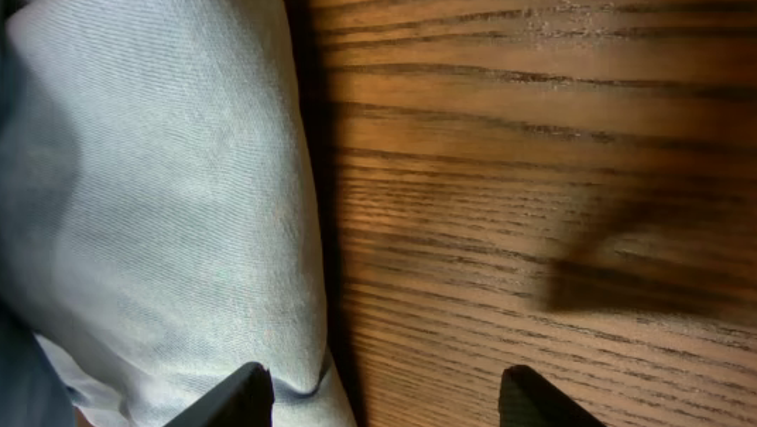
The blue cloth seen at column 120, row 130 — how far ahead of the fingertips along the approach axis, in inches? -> Estimated 1.3 inches.
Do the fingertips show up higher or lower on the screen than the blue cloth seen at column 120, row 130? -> The fingertips are lower in the image.
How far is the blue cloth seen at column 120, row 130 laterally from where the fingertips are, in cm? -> About 6.2 centimetres left, I think.
